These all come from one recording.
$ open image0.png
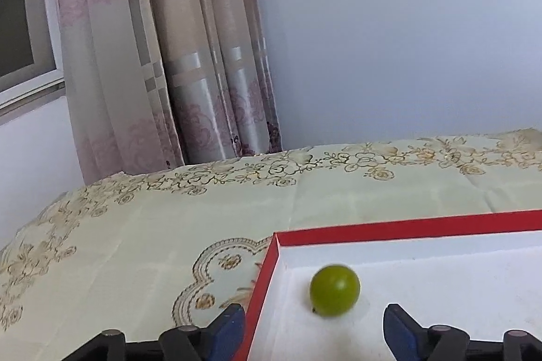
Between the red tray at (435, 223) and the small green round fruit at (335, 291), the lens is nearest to the small green round fruit.
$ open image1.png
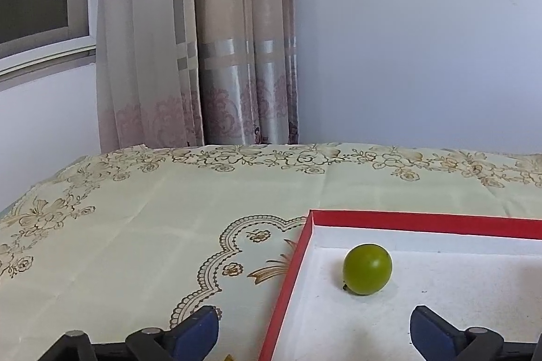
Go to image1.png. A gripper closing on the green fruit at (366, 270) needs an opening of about 3.4 cm.
